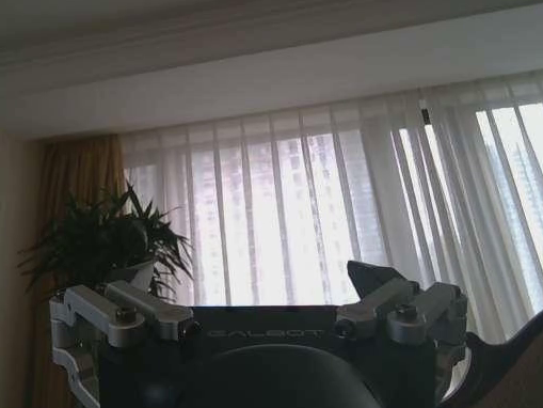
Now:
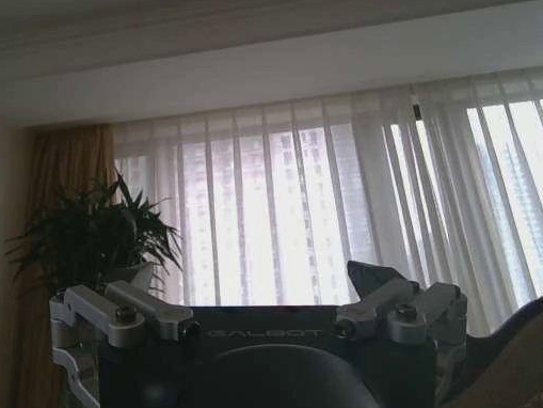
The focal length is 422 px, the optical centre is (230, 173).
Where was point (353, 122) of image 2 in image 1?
[361, 127]
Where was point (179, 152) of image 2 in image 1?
[188, 160]
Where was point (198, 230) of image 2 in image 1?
[208, 236]
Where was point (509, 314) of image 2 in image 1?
[525, 320]
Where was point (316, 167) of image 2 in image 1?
[324, 171]
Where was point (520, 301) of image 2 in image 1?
[535, 305]
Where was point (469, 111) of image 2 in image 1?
[479, 114]
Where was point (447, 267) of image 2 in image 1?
[459, 270]
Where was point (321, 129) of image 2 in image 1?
[329, 135]
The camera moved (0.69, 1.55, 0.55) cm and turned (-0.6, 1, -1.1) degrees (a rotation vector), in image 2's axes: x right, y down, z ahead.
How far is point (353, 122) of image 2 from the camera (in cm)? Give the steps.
Same point in image 1: (361, 127)
Lens distortion: small
With the camera's turn undone = (361, 127) rotated by (0.6, -1, 1.1) degrees = (354, 125)
Shift in y = 125 - 122 = 3 px, too small to triangulate
Estimated depth ≈ 265.2 cm
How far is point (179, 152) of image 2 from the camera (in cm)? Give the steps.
Same point in image 1: (188, 160)
Lens distortion: small
With the camera's turn undone = (188, 160) rotated by (0.6, -1, 1.1) degrees = (181, 155)
Shift in y = 155 - 152 = 3 px, too small to triangulate
Estimated depth ≈ 275.9 cm
